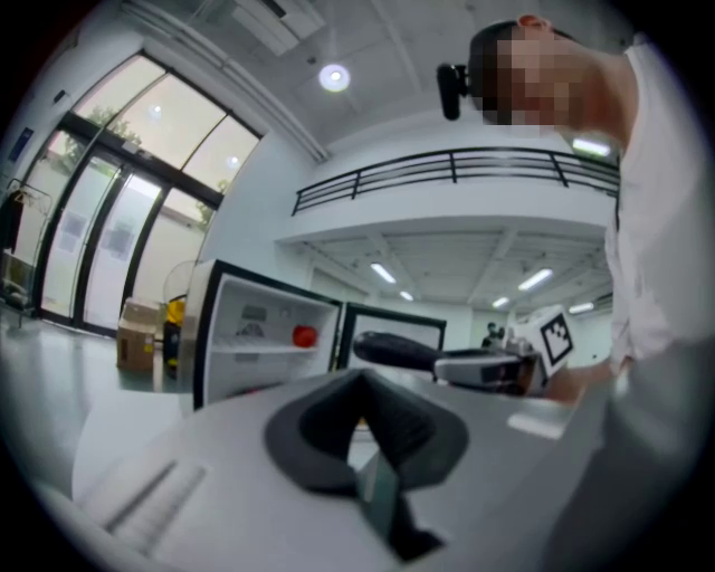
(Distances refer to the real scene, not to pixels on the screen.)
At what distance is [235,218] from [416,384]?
11.220 feet

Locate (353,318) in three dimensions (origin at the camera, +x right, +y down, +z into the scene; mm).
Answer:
(-17, 111, 551)

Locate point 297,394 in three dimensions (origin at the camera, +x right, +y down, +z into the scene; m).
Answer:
(-0.029, 0.053, 0.070)

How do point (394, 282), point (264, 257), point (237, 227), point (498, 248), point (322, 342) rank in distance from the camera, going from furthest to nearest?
point (394, 282), point (264, 257), point (237, 227), point (498, 248), point (322, 342)

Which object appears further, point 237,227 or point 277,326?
point 237,227

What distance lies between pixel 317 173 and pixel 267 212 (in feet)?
5.286

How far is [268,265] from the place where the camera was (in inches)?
119.03

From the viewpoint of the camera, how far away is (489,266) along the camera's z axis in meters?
2.681

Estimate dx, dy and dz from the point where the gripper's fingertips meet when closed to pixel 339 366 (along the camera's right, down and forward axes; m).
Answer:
(-0.072, 0.212, 0.405)

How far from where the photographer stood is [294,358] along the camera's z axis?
2.007 feet

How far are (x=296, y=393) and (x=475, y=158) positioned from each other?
9.877ft

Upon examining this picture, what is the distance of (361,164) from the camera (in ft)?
9.336

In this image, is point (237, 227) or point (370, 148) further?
point (370, 148)

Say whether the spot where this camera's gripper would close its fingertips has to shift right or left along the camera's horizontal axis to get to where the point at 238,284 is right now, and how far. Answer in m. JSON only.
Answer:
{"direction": "left", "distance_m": 0.260}

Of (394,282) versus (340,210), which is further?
(394,282)

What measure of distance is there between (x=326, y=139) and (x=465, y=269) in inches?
178.70

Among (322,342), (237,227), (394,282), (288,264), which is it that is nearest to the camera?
(322,342)

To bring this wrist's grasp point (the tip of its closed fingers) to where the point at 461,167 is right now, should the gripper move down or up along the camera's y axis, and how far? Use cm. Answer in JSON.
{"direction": "up", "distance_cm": 167.6}

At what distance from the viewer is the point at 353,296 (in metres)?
5.472

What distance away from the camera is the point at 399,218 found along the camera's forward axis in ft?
6.195

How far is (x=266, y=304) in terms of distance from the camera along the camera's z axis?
1.816 ft

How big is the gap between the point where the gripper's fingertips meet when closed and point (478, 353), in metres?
0.195

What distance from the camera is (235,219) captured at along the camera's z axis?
7.948ft

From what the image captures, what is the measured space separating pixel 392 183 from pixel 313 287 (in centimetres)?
290.7

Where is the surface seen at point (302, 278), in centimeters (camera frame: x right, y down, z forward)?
(-128.4, -15.7, 370.4)

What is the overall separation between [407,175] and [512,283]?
344.3 cm

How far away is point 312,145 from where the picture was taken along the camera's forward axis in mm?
3286
